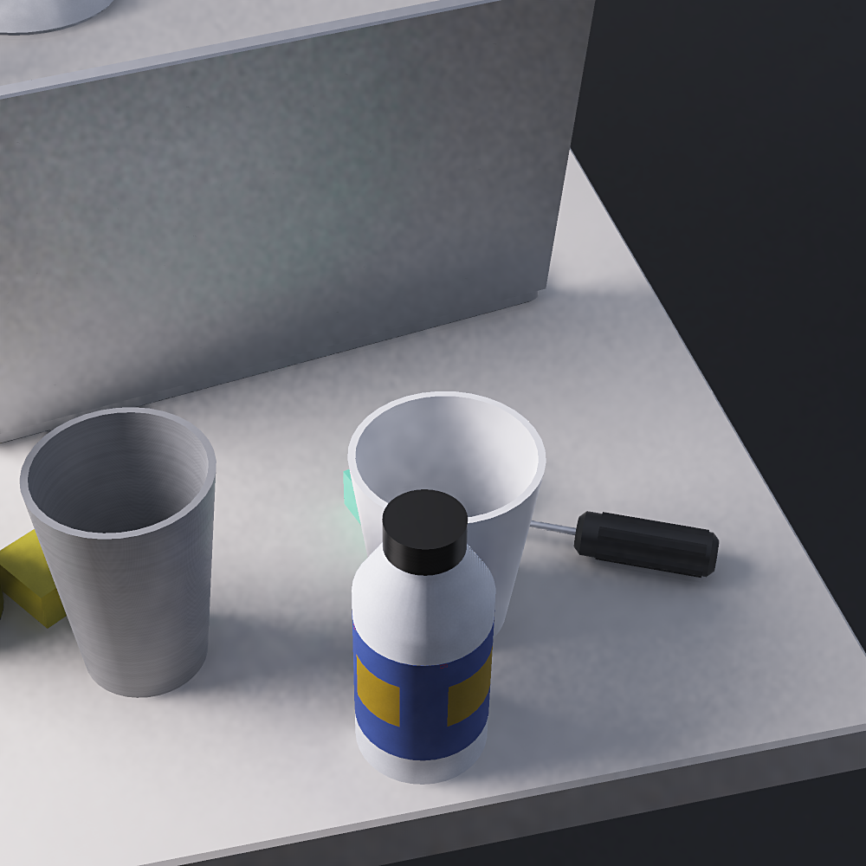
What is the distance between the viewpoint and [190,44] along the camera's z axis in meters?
1.059

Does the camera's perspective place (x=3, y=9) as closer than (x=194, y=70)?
No

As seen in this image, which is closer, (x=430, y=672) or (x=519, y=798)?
(x=430, y=672)

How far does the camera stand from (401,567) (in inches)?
21.87

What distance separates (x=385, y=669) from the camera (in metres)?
0.576

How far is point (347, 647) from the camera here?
26.25 inches

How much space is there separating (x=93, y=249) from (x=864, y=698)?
37.7cm

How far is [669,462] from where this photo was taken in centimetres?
75.6

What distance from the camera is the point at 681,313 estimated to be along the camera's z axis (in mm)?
2252

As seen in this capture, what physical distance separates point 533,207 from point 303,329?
0.424 feet

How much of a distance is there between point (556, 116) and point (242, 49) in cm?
17.1

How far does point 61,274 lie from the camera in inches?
27.44

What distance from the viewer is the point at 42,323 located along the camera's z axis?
2.340 ft

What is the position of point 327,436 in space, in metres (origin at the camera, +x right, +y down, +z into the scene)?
(-0.051, 0.001, 0.767)

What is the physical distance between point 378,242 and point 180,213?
10.7cm

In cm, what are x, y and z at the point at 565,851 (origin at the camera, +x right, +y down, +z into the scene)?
(13.1, 41.5, 158.2)

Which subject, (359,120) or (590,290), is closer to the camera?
(359,120)
